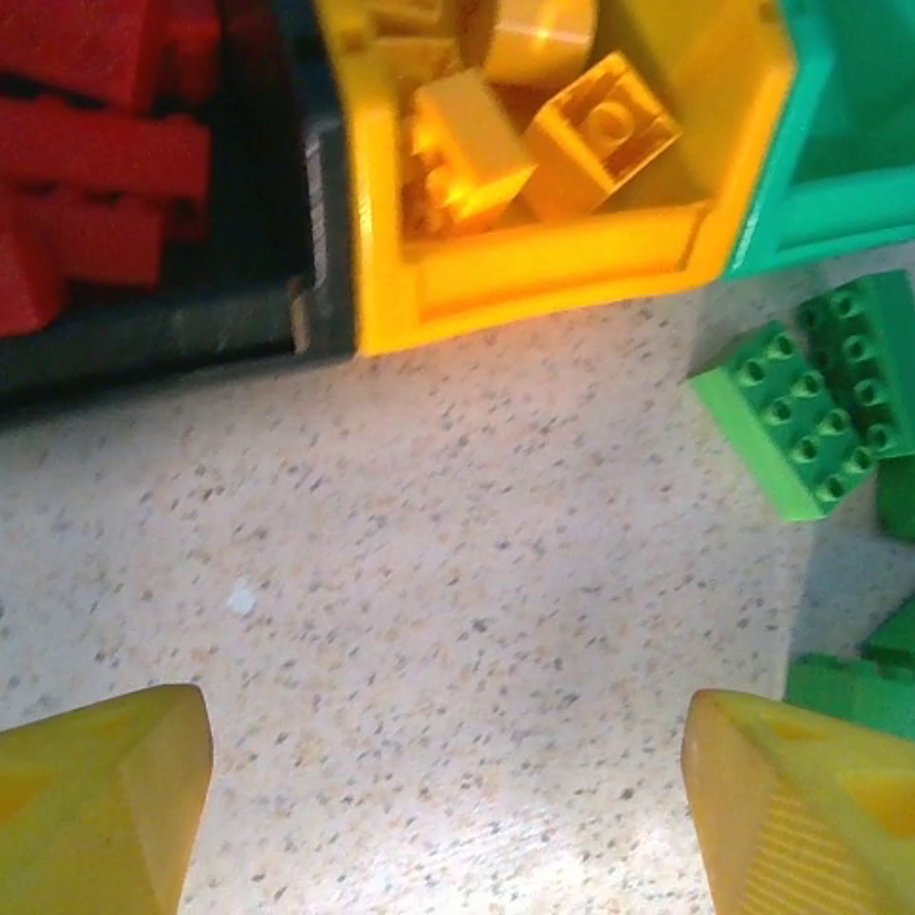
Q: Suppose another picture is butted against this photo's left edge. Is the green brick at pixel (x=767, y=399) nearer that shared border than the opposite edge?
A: no
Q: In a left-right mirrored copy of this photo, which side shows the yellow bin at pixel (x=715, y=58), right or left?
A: left
